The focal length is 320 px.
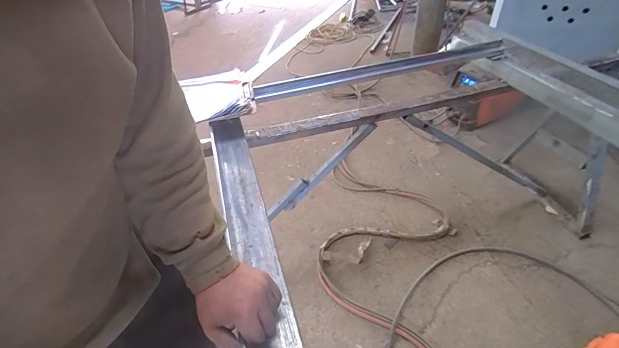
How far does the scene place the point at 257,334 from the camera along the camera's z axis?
0.400 metres

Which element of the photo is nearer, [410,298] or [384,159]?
[410,298]

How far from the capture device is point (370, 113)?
0.975 meters

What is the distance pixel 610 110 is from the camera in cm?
86.9

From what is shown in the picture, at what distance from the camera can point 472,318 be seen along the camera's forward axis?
1.207 m

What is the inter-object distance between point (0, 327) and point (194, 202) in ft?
0.706

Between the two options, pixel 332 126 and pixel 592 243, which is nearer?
pixel 332 126

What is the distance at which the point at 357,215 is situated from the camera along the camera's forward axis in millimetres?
1611

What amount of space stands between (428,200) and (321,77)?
0.918 meters

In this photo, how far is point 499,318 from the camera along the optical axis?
1203 millimetres

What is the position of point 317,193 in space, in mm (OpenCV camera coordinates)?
(45, 105, 1744)

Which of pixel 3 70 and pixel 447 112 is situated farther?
pixel 447 112

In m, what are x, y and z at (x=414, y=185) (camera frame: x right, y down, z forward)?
(0.597, 0.065, 1.827)

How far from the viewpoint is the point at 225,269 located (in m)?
0.425

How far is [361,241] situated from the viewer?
1466mm

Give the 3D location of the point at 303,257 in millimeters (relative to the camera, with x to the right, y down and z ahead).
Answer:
(-27, 372, 1438)

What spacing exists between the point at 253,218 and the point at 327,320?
2.610ft

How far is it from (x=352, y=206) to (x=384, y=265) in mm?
365

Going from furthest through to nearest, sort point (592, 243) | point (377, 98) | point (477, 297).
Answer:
point (377, 98) → point (592, 243) → point (477, 297)

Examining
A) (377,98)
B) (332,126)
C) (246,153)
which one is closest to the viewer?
(246,153)

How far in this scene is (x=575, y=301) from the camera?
48.38 inches

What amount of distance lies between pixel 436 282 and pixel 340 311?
41.3 centimetres

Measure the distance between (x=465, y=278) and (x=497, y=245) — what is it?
23.4cm
